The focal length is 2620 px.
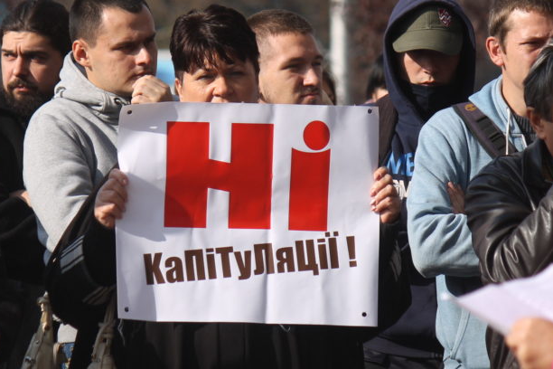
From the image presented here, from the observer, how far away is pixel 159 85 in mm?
8444

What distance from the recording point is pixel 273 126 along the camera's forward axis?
26.2 feet

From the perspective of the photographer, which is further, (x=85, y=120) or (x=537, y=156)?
(x=85, y=120)

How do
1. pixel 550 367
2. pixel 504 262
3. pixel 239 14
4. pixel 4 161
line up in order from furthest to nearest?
1. pixel 4 161
2. pixel 239 14
3. pixel 504 262
4. pixel 550 367

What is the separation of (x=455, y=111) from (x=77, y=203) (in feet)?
4.47

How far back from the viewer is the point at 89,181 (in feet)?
28.3

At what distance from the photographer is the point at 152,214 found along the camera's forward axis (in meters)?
7.82

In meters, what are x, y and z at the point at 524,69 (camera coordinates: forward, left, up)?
(9.23, -0.88, 0.41)

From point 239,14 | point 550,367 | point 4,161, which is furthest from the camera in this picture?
point 4,161

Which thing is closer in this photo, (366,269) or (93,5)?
(366,269)

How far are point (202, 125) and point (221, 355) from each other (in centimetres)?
70

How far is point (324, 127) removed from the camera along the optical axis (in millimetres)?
8055

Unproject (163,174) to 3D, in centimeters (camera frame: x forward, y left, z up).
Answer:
(786, 34, 3)

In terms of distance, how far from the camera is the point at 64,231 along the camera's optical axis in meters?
8.01

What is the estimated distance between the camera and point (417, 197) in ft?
27.6

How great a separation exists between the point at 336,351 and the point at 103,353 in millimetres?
790

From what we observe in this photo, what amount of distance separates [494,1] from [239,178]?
8.52ft

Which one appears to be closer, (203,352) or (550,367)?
(550,367)

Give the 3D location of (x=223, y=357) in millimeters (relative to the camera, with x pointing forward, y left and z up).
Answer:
(7800, 158, -516)

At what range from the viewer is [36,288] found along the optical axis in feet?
35.7

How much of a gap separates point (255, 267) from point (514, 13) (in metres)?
2.39

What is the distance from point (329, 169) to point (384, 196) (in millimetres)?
191

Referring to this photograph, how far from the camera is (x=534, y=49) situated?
9.55 m
